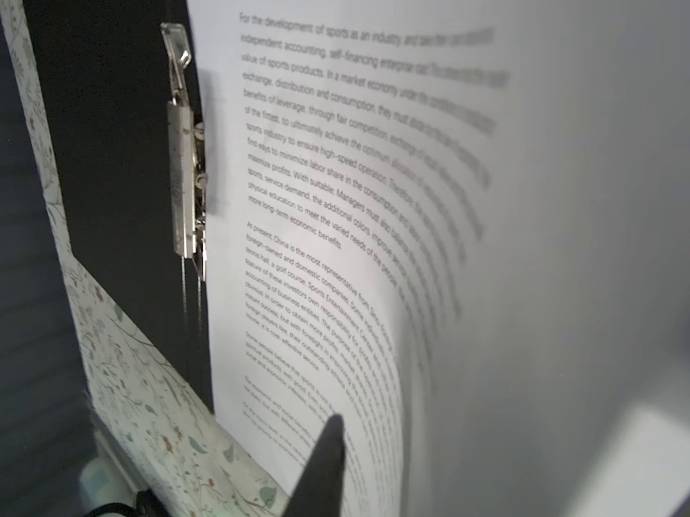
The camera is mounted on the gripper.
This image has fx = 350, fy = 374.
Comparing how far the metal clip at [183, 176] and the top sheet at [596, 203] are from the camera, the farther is the metal clip.
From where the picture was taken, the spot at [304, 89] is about 128 millimeters away.
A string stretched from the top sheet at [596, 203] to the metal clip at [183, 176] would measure 163 millimeters.
